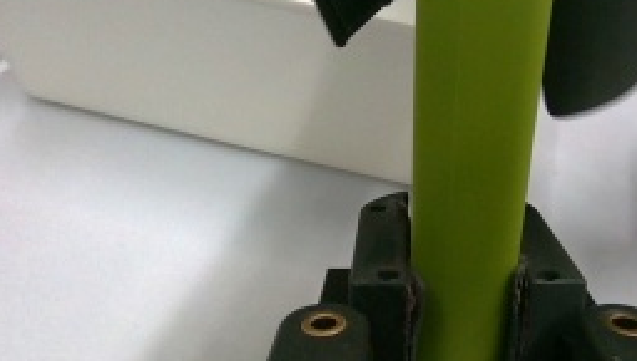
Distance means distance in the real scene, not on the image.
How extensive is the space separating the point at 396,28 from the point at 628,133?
0.659 ft

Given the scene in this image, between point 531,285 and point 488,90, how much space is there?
0.092ft

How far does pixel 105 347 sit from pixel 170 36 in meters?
0.144

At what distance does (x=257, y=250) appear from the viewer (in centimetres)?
25.9

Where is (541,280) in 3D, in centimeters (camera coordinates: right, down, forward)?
(3.2, 1.4, 7.3)

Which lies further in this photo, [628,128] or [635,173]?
[628,128]

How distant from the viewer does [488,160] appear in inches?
2.79

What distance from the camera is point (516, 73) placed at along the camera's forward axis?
0.065 meters

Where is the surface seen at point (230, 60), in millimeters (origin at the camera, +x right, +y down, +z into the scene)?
(-41, -56, 270)

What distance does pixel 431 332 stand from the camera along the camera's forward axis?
0.271 feet

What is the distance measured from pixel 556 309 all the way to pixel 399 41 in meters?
0.176

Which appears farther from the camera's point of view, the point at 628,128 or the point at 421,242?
the point at 628,128

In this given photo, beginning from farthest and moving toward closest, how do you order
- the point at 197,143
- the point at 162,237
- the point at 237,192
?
the point at 197,143 → the point at 237,192 → the point at 162,237

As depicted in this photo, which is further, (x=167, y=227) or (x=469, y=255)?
(x=167, y=227)

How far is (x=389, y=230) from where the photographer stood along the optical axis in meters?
0.094

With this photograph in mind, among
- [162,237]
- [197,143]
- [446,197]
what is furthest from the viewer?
[197,143]

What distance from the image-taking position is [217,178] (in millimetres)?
297

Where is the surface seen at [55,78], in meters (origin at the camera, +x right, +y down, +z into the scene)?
(-0.142, -0.055, 0.324)

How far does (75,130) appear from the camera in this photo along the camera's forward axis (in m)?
0.328

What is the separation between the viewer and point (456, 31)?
0.065m

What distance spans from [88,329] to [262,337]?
0.070m

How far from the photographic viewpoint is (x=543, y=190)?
0.289 metres

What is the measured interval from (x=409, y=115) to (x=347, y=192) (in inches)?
2.23
